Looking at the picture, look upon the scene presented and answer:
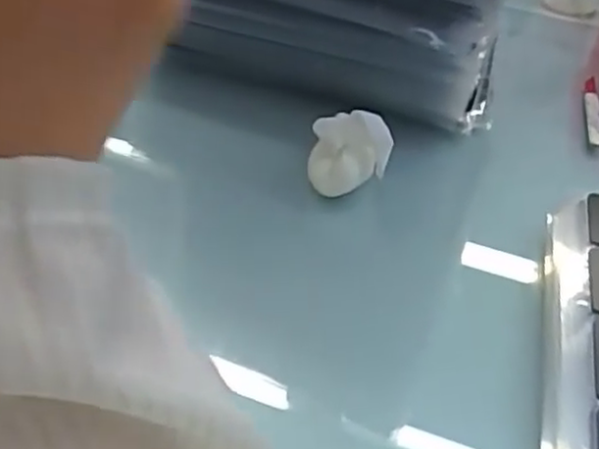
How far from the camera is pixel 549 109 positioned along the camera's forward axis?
2.137ft

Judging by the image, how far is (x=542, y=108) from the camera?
65.2 centimetres

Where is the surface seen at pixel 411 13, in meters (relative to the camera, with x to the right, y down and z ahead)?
(0.074, -0.141, 0.435)

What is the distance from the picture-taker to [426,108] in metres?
0.482

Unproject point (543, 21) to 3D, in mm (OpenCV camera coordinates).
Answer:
(252, -210, 669)

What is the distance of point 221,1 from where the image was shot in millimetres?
478

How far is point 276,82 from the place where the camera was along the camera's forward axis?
0.523 meters

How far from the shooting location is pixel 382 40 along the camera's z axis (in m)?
0.451

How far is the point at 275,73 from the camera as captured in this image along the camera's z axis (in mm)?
515

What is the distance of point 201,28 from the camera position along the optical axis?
0.504m

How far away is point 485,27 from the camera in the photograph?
0.427 meters
